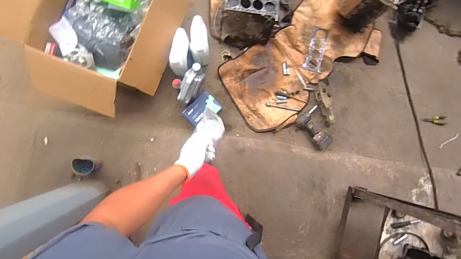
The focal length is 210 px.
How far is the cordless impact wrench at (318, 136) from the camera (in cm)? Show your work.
Edge pixels: (304, 112), (329, 145)
True size parallel to the image plane ≈ 28.5 cm
Size in the image = √((329 − 304)² + (145 − 112)²) = 41 px
Depth = focal length × true size / size in the image = 210 × 28.5 / 41 = 146.0 cm
